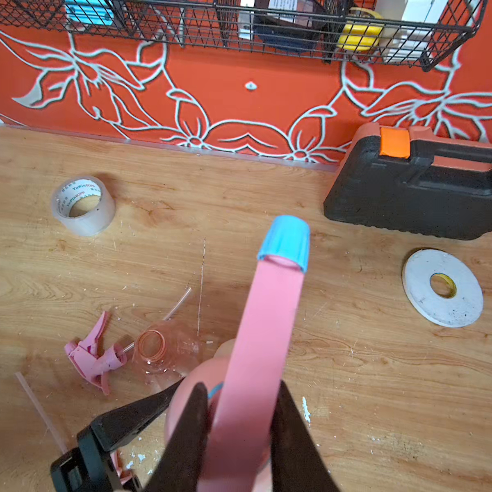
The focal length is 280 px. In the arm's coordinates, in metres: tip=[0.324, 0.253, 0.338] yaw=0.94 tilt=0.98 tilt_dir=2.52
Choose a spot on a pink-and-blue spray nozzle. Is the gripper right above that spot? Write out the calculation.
Pink-and-blue spray nozzle: at (265, 324)
Where the gripper would land: (242, 397)
Offset right in the image ≈ 0.006 m
Offset up in the image ≈ 0.017 m
Image right, in the arm's axes = (cos(yaw), sin(yaw)) = (cos(0.94), sin(0.94)) = (0.590, 0.808)
Image up, in the arm's axes = (-sin(yaw), cos(yaw)) = (-0.808, 0.590)
Move = offset right × image right + offset up × image up = 0.006 × (0.590, 0.808) + 0.017 × (-0.808, 0.590) = (-0.010, 0.015) m
Goal = tip + move = (0.324, 0.253) + (-0.010, 0.015) = (0.314, 0.268) m
Distance to move = √((-0.010)² + 0.015²) = 0.018 m
Lined up (within 0.02 m)? 0.018 < 0.02, so yes
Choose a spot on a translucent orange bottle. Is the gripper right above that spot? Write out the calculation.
Translucent orange bottle: at (167, 349)
Where the gripper would land: (242, 397)
Offset right in the image ≈ -0.085 m
Offset up in the image ≈ 0.050 m
Image right, in the arm's axes = (cos(yaw), sin(yaw)) = (cos(0.94), sin(0.94)) = (0.590, 0.808)
Image up, in the arm's axes = (-sin(yaw), cos(yaw)) = (-0.808, 0.590)
Move = offset right × image right + offset up × image up = -0.085 × (0.590, 0.808) + 0.050 × (-0.808, 0.590) = (-0.091, -0.039) m
Goal = tip + move = (0.324, 0.253) + (-0.091, -0.039) = (0.233, 0.214) m
Distance to move = √((-0.091)² + (-0.039)²) = 0.099 m
Lined up (within 0.02 m)? 0.099 ≥ 0.02, so no
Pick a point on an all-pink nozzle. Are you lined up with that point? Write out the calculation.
All-pink nozzle: at (94, 360)
Where the gripper would land: (242, 397)
Offset right in the image ≈ -0.211 m
Offset up in the image ≈ 0.051 m
Image right, in the arm's axes = (cos(yaw), sin(yaw)) = (cos(0.94), sin(0.94)) = (0.590, 0.808)
Image up, in the arm's axes = (-sin(yaw), cos(yaw)) = (-0.808, 0.590)
Move = offset right × image right + offset up × image up = -0.211 × (0.590, 0.808) + 0.051 × (-0.808, 0.590) = (-0.166, -0.140) m
Goal = tip + move = (0.324, 0.253) + (-0.166, -0.140) = (0.158, 0.113) m
Distance to move = √((-0.166)² + (-0.140)²) = 0.217 m
Lined up (within 0.02 m)? 0.217 ≥ 0.02, so no
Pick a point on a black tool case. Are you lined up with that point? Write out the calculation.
Black tool case: at (447, 191)
Where the gripper would land: (242, 397)
Offset right in the image ≈ 0.277 m
Offset up in the image ≈ 0.239 m
Image right, in the arm's axes = (cos(yaw), sin(yaw)) = (cos(0.94), sin(0.94)) = (0.590, 0.808)
Image up, in the arm's axes = (-sin(yaw), cos(yaw)) = (-0.808, 0.590)
Move = offset right × image right + offset up × image up = 0.277 × (0.590, 0.808) + 0.239 × (-0.808, 0.590) = (-0.030, 0.365) m
Goal = tip + move = (0.324, 0.253) + (-0.030, 0.365) = (0.294, 0.618) m
Distance to move = √((-0.030)² + 0.365²) = 0.366 m
Lined up (within 0.02 m)? 0.366 ≥ 0.02, so no
